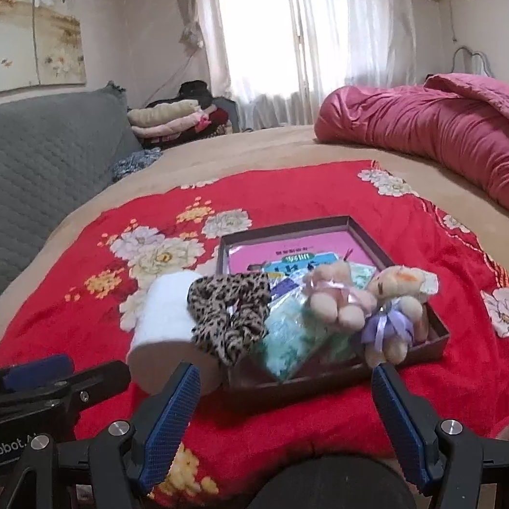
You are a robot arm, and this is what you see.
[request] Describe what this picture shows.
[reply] A gripper is in front of a bed with a red floral cloth, on which there are a white roll, a leopard-print fabric item and a shallow box with two small plush bears and some packs.
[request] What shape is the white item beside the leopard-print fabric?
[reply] It is shaped like a cylinder.
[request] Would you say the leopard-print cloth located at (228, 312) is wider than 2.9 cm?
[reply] Yes.
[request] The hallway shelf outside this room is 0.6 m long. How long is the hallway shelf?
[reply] 0.6 m
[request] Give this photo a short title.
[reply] Small items on a bed
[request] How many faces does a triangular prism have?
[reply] A triangular prism has five faces.
